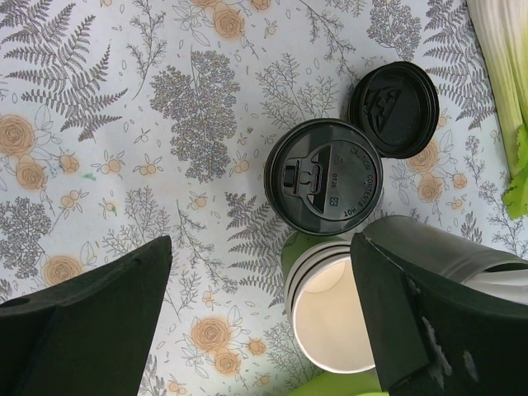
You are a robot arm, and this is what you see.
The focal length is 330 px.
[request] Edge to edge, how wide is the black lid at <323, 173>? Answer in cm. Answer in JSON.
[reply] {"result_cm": 8.4}
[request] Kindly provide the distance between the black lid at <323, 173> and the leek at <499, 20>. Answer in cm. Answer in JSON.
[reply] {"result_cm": 26.5}
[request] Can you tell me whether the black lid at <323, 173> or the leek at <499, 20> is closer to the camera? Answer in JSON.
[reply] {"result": "black lid"}
